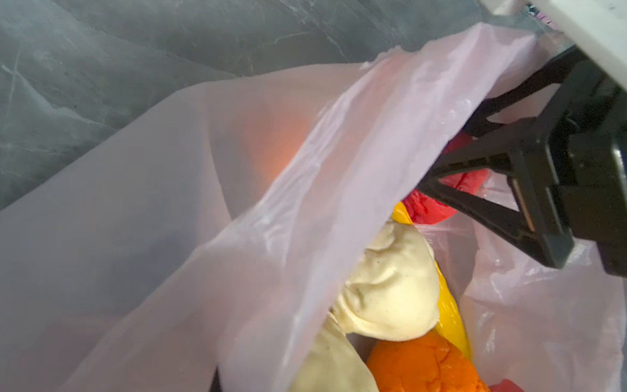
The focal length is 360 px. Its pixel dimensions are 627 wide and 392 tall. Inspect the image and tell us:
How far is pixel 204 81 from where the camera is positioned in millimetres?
217

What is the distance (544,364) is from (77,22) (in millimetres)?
338

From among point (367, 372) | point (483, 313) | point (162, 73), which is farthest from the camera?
point (483, 313)

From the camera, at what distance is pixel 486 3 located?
15.9cm

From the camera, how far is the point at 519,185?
0.171m

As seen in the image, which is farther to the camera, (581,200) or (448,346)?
(448,346)

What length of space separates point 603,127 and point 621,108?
11mm

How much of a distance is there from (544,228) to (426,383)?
0.091m

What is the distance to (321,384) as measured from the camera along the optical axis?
0.511 ft

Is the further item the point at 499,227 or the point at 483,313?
the point at 483,313

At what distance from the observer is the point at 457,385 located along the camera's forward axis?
20.5cm

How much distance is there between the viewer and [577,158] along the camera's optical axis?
15.1 centimetres

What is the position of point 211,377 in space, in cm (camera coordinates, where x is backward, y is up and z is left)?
(-7.5, -3.6, 2.2)

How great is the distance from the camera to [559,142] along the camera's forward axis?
0.161 meters

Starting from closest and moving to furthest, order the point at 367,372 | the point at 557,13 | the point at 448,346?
the point at 557,13
the point at 367,372
the point at 448,346

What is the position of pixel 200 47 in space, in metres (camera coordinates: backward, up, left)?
(-0.220, 0.093, 0.076)

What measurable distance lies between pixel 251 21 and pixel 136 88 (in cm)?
10.6

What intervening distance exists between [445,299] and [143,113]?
0.715 ft

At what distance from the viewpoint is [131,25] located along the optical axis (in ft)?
0.636

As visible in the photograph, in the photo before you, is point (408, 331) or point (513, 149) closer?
point (513, 149)

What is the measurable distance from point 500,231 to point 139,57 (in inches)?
8.58

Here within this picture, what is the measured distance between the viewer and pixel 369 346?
22.2 centimetres

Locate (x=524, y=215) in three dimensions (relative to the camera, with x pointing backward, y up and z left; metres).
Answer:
(-0.178, -0.007, -0.089)
